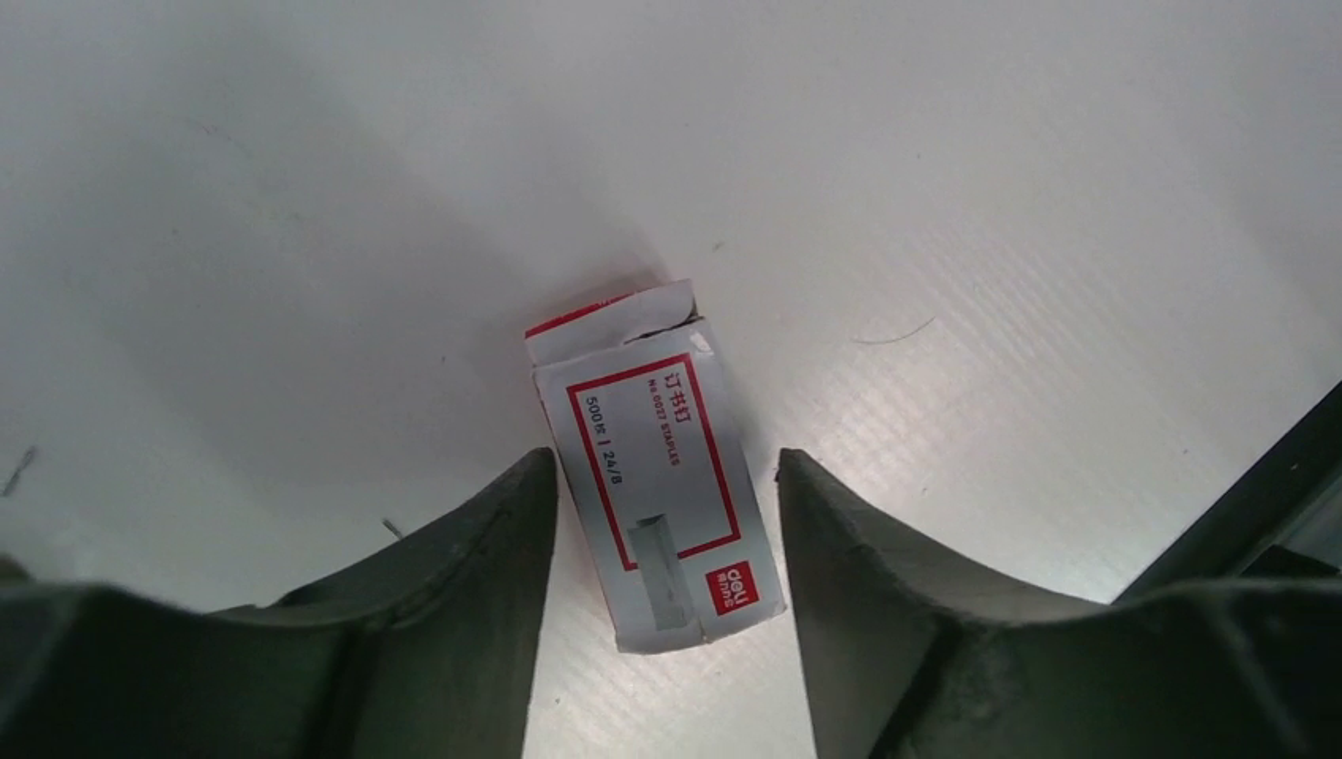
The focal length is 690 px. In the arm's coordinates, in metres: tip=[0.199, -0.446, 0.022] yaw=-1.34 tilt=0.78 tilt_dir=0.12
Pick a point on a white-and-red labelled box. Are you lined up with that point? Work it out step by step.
White-and-red labelled box: pixel (630, 388)
Going straight down, the gripper lands at: (666, 464)
Error right in the image ≈ -0.008 m
Error up in the image ≈ 0.017 m
Image right, in the arm's axes = (cos(yaw), sin(yaw)) = (cos(-1.34), sin(-1.34)) = (0.229, -0.973)
Image up, in the arm's axes = (-sin(yaw), cos(yaw)) = (0.973, 0.229)
Move = error right * image right + error up * image up = -0.008 * (0.229, -0.973) + 0.017 * (0.973, 0.229) = (0.015, 0.012) m
New position = tip + move = (0.199, -0.446) + (0.015, 0.012) = (0.214, -0.434) m
Distance to move = sqrt(0.015^2 + 0.012^2) = 0.019 m
Lined up (within 0.02 m)? 0.019 < 0.02, so yes
